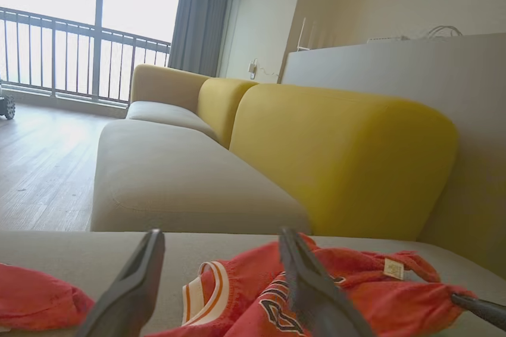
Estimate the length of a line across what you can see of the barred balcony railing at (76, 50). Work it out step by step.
Real span: about 71.0 cm
Endpoints: (67, 93), (82, 23)
Span in the image = sqrt((82 - 67)^2 + (93 - 23)^2) = 72 px
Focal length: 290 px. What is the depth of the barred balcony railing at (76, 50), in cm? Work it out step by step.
Depth = focal length * real span / span in the image = 290 * 71.0 / 72 = 286.0 cm
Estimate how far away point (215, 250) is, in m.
0.44
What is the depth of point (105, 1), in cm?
286.0
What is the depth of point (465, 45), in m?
0.75
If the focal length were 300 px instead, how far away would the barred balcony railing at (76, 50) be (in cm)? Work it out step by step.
Depth = focal length * real span / span in the image = 300 * 71.0 / 72 = 295.8 cm
